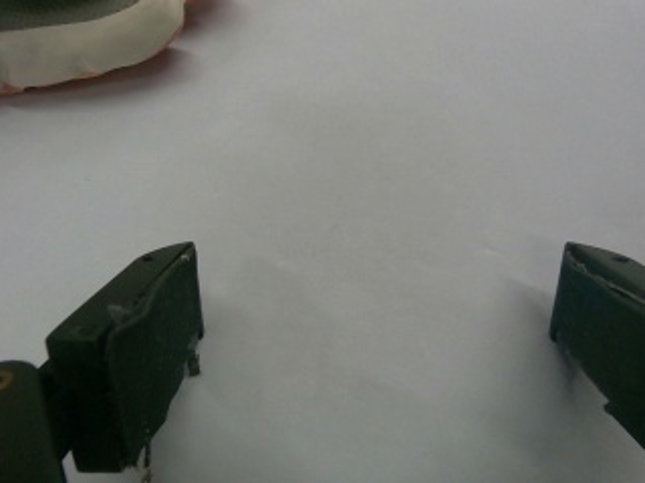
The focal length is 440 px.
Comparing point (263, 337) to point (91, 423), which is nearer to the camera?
point (91, 423)

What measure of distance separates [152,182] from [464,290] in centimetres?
9.2

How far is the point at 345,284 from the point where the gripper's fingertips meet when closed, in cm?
0.9

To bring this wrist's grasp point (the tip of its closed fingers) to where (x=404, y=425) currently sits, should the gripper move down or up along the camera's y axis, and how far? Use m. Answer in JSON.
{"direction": "down", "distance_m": 0.036}

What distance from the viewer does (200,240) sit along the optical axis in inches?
4.71

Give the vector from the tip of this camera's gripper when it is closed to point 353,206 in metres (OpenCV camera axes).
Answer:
(-0.004, -0.016, 0.011)

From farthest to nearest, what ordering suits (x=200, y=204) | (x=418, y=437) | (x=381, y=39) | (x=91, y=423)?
(x=381, y=39) > (x=200, y=204) > (x=418, y=437) > (x=91, y=423)

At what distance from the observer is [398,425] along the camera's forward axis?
99mm

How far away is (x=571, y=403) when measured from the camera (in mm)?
99

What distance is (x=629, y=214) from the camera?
11.9 cm

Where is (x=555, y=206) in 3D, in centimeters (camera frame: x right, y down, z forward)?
(6.6, -1.0, 12.1)

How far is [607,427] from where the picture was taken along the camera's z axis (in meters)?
0.086

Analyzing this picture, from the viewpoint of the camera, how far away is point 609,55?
14.7 centimetres

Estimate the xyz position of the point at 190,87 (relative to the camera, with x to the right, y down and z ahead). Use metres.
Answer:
(-0.043, -0.051, 0.145)

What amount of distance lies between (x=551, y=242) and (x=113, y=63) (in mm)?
141

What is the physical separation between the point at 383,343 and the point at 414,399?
0.015 metres

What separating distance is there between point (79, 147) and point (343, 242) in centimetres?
8.6

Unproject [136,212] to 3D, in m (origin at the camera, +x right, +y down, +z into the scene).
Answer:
(-0.052, -0.008, 0.124)

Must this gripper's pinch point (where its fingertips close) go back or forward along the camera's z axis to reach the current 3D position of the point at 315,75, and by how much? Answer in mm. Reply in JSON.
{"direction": "forward", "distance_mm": 34}

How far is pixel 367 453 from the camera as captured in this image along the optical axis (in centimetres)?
9.7

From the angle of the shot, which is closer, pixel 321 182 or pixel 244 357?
pixel 244 357

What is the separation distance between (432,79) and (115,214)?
107 millimetres

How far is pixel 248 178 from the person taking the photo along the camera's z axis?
0.421 feet

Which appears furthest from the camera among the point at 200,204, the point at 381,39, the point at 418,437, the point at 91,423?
the point at 381,39

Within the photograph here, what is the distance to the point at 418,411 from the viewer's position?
3.94 inches

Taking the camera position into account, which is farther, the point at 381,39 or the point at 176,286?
the point at 381,39

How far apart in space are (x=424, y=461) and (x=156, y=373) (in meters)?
0.061
